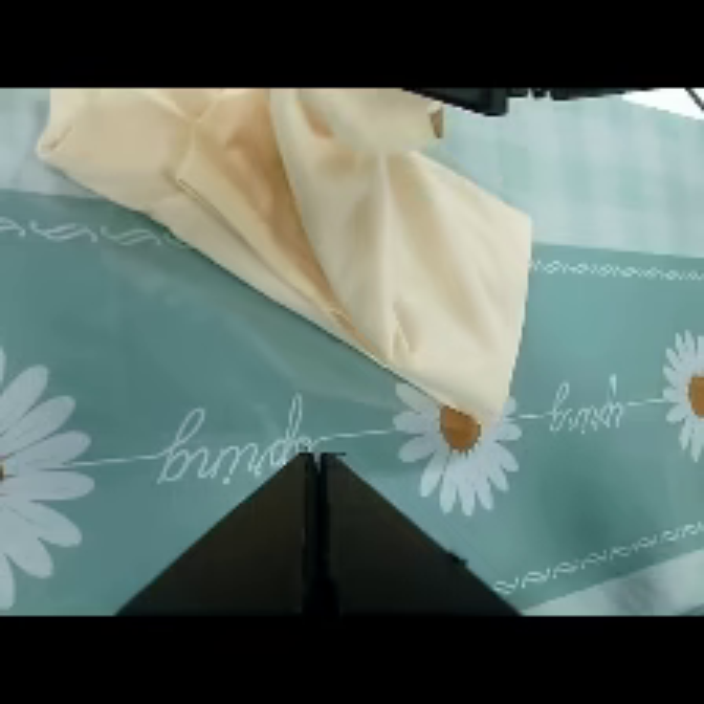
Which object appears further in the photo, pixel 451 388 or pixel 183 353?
pixel 451 388

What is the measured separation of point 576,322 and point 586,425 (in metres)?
0.085

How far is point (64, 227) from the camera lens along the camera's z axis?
377 millimetres

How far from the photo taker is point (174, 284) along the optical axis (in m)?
0.408

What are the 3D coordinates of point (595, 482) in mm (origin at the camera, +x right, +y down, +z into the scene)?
(210, 93, 594)

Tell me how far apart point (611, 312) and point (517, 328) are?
0.148 metres

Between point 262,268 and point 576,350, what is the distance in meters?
0.299

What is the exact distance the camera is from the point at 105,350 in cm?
37.8

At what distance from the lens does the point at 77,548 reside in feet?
1.159

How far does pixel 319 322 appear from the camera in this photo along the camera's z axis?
0.455 m

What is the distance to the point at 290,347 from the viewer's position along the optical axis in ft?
1.460

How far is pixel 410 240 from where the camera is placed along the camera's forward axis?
49.4cm

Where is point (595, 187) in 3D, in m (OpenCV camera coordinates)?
(0.235, -0.156, 0.663)

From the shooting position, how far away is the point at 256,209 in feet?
1.421

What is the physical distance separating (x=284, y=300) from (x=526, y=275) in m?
0.214

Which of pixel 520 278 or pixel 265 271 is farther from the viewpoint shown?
pixel 520 278

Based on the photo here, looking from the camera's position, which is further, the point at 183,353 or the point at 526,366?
the point at 526,366

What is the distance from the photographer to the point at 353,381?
469 mm

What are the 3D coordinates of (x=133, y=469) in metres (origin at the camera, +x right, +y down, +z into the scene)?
(-0.097, 0.052, 0.376)

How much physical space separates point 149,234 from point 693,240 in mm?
573

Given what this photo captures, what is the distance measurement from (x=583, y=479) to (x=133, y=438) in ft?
1.195
